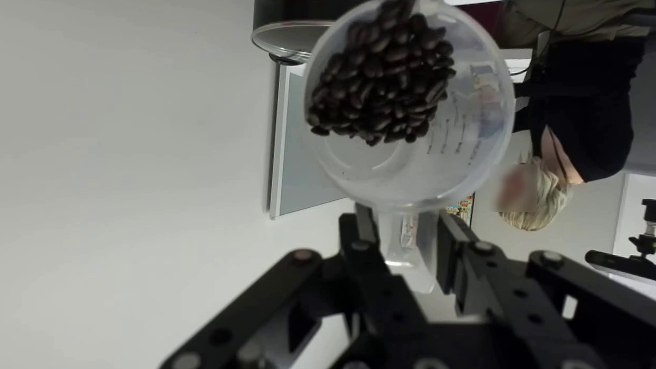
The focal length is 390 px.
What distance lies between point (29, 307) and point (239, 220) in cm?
58.6

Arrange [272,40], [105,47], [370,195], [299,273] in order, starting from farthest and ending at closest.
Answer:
1. [105,47]
2. [272,40]
3. [370,195]
4. [299,273]

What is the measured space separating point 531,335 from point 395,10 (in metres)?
0.117

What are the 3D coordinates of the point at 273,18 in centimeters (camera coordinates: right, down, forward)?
(-6.8, -20.8, 48.6)

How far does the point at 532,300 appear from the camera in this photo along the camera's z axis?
3.78 inches

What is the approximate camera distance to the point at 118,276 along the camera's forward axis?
860mm

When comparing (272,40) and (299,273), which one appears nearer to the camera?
(299,273)

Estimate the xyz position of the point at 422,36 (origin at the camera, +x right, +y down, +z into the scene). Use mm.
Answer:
(36, -57, 149)

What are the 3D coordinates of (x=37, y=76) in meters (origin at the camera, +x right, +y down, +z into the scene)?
(-0.500, -0.186, 0.666)

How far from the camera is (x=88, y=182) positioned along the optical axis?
77.2cm

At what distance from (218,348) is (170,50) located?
3.102 ft

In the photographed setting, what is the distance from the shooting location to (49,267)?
0.728m

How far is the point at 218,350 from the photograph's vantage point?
0.278ft

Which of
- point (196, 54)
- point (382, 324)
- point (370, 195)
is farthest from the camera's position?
point (196, 54)

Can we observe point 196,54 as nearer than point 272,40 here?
No

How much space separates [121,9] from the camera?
0.780 m

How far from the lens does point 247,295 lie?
10.3 cm

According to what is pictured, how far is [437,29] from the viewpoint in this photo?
15.0cm

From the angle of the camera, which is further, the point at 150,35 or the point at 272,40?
the point at 150,35

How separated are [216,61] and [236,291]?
70.5cm

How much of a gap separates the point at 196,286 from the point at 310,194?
0.668 metres

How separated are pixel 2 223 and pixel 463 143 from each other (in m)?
0.778

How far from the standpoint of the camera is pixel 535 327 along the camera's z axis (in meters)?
0.087
